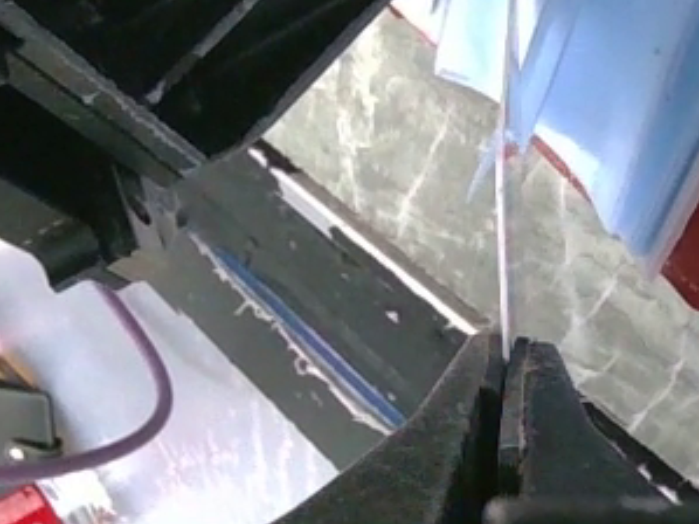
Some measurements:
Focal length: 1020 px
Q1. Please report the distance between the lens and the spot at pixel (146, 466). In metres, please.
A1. 0.646

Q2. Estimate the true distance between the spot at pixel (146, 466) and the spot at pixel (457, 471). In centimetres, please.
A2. 57.8

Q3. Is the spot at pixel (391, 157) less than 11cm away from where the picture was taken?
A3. no

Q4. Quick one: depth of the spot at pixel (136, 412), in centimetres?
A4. 62.4

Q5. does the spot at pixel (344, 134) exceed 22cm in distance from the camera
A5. yes

